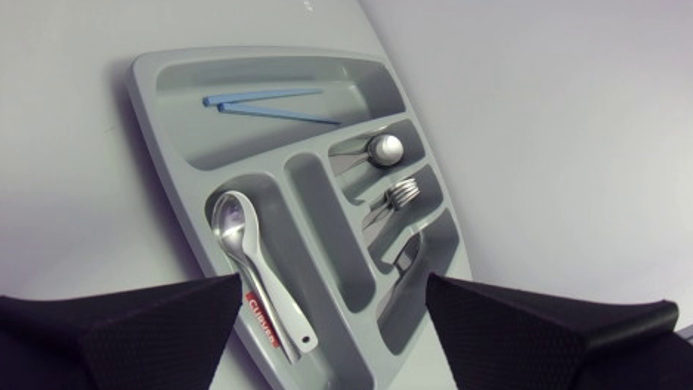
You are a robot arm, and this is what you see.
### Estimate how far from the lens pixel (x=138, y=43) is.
About 19.1 centimeters.

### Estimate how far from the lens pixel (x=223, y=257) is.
About 17.0 centimeters.

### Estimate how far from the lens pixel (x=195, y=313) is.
About 7.4 centimeters.

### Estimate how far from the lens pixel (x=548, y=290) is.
About 67.5 centimeters.

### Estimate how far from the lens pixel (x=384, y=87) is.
About 44.4 centimeters.

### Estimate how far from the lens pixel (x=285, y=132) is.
About 30.2 centimeters.

